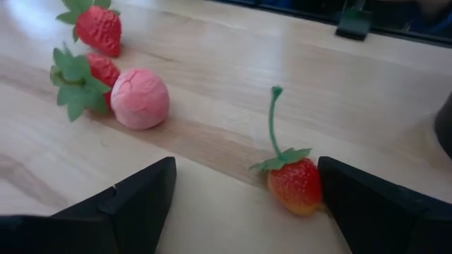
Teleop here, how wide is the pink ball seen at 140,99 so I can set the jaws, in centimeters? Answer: 3.0 cm or so.
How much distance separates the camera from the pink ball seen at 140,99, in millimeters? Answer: Roughly 119 mm.
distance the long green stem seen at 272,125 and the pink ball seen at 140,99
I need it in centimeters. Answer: The distance is about 7.6 cm.
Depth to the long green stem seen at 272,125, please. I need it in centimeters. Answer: 13.6 cm.
